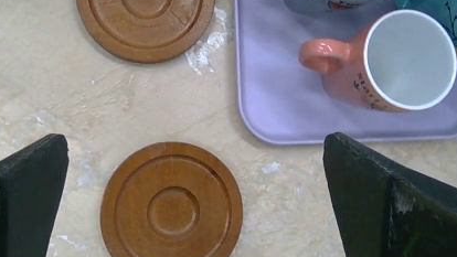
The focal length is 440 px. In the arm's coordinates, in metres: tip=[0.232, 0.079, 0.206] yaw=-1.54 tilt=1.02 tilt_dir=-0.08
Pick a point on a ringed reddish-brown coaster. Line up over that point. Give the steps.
Ringed reddish-brown coaster: pixel (172, 202)
Going straight down, the gripper lands at: (155, 144)
Error right in the picture ≈ 0.014 m
Error up in the picture ≈ -0.044 m
Picture right, in the arm's axes = (cos(yaw), sin(yaw)) = (cos(-1.54), sin(-1.54)) = (0.031, -1.000)
Picture up, in the arm's axes = (-sin(yaw), cos(yaw)) = (1.000, 0.031)
Move = error right × picture right + error up × picture up = 0.014 × (0.031, -1.000) + (-0.044) × (1.000, 0.031) = (-0.044, -0.015) m
New position = tip + move = (0.232, 0.079) + (-0.044, -0.015) = (0.188, 0.064) m
Length of the move = √((-0.044)² + (-0.015)²) = 0.046 m
Already lined up (within 0.02 m)? 0.046 ≥ 0.02, so no
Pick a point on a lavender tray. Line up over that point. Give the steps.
Lavender tray: pixel (285, 105)
Going straight down, the gripper lands at: (155, 144)
Error right in the picture ≈ 0.108 m
Error up in the picture ≈ 0.032 m
Picture right, in the arm's axes = (cos(yaw), sin(yaw)) = (cos(-1.54), sin(-1.54)) = (0.031, -1.000)
Picture up, in the arm's axes = (-sin(yaw), cos(yaw)) = (1.000, 0.031)
Move = error right × picture right + error up × picture up = 0.108 × (0.031, -1.000) + 0.032 × (1.000, 0.031) = (0.035, -0.107) m
New position = tip + move = (0.232, 0.079) + (0.035, -0.107) = (0.267, -0.028) m
Length of the move = √(0.035² + (-0.107)²) = 0.113 m
Already lined up (within 0.02 m)? 0.113 ≥ 0.02, so no
